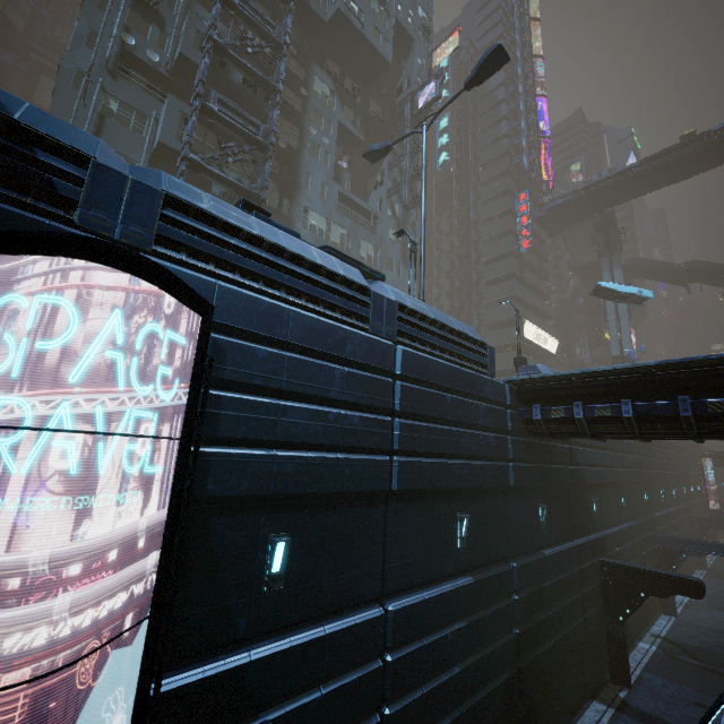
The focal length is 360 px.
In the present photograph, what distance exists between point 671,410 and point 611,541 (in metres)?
12.3

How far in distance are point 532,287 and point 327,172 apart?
33366 millimetres

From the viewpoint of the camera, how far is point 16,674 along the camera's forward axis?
13.7 feet

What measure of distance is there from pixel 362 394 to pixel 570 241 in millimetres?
56700

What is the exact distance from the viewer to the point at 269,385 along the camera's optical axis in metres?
6.68

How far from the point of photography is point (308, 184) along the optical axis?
27.2 m

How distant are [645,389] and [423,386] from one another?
6698 millimetres

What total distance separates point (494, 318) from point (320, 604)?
1680 inches

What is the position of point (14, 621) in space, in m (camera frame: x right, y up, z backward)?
(-4.06, -3.03, -4.23)

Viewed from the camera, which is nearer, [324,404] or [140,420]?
[140,420]

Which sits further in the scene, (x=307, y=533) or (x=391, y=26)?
(x=391, y=26)

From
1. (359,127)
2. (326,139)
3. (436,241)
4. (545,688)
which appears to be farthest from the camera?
(436,241)

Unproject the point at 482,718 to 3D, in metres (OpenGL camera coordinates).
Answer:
(3.17, -9.38, -9.52)

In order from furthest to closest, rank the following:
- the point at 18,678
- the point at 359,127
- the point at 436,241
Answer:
the point at 436,241, the point at 359,127, the point at 18,678

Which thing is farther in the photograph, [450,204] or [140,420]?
[450,204]

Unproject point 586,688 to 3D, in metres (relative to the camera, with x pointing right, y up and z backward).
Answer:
(9.09, -13.21, -14.66)

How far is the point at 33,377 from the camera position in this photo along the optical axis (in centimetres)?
448

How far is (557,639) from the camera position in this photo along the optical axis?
514 inches

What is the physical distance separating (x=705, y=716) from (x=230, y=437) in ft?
29.7

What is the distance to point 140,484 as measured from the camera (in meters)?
5.09

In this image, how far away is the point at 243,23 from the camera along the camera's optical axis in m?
22.5

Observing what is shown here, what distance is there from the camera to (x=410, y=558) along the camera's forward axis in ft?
29.0

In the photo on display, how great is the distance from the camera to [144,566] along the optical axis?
5.16 metres
